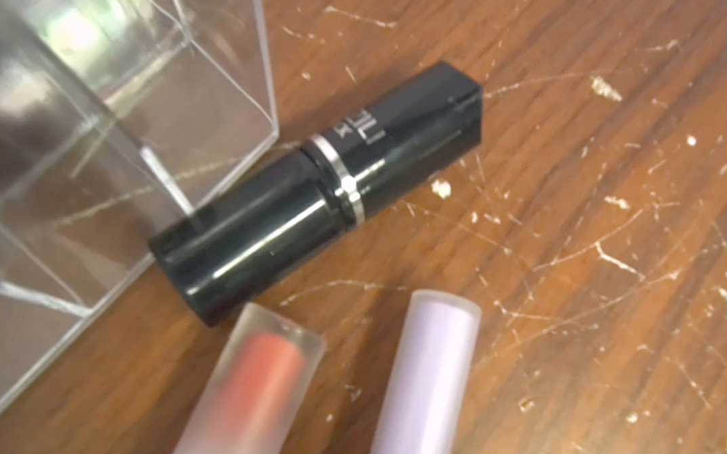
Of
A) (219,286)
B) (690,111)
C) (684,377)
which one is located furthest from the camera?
(690,111)

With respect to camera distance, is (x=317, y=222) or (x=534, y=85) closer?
(x=317, y=222)

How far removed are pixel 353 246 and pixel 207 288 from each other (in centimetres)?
3.8

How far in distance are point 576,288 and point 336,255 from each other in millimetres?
66

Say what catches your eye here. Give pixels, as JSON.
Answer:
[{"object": "organizer", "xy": [201, 63]}]

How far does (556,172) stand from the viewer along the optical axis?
12.9 cm

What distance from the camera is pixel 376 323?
0.365 ft

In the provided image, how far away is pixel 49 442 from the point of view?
0.10 meters

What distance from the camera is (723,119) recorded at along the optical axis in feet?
0.46

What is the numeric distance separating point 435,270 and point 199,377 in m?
0.06

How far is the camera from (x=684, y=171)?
13.4cm

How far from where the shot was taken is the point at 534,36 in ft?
0.46

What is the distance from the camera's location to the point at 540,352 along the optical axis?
0.372ft

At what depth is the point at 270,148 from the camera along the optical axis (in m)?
0.12

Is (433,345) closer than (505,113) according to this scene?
Yes

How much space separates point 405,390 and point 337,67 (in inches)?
3.22

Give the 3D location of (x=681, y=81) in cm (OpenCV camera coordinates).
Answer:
(10.0, -4.2, 14.3)

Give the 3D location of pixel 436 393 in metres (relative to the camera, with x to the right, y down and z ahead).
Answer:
(0.016, 0.033, 0.092)
